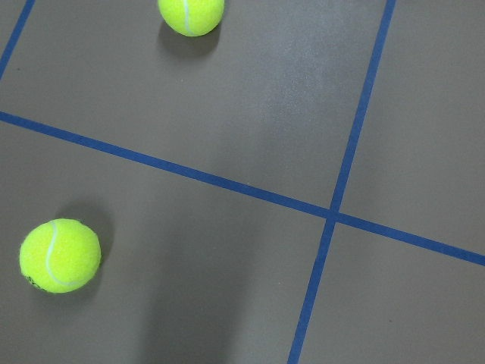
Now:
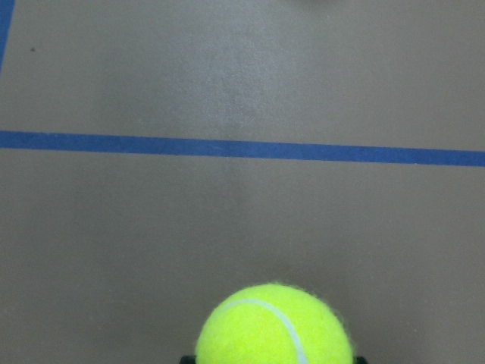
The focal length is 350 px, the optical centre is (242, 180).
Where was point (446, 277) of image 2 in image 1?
[173, 239]
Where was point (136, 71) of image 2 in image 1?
[52, 87]
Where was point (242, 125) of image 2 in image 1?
[96, 129]
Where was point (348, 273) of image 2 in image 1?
[121, 221]
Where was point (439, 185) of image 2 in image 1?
[191, 190]
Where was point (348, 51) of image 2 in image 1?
[173, 99]
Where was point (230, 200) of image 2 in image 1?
[76, 168]
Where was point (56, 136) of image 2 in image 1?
[4, 113]
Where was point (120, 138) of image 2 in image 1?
[33, 121]
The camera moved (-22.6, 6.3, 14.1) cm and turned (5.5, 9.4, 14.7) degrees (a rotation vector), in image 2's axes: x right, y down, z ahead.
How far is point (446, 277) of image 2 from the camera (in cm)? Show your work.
Match in image 1: (173, 239)
Lens distortion: small
Without the rotation = (173, 239) rotated by (-5.5, -9.4, -14.7) degrees = (132, 302)
Parallax in x = 132 − 446 = -314 px
Pixels from centre = 132 − 242 = -110 px
Depth = (focal length × move right − pixels from centre × move ahead) / parallax = (350 × (-22.6) − (-110) × 14.1) / (-314) = (-7910 − (-1551)) / (-314) = -6359 / (-314) = 20.3 cm
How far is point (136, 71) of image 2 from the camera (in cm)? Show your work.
Match in image 1: (52, 87)
Lens distortion: small
Without the rotation = (52, 87) rotated by (-5.5, -9.4, -14.7) degrees = (-42, 177)
Parallax in x = -42 − 136 = -178 px
Pixels from centre = -42 − 242 = -284 px
Depth = (focal length × move right − pixels from centre × move ahead) / parallax = (350 × (-22.6) − (-284) × 14.1) / (-178) = (-7910 − (-4004.4)) / (-178) = -3905.6 / (-178) = 21.9 cm
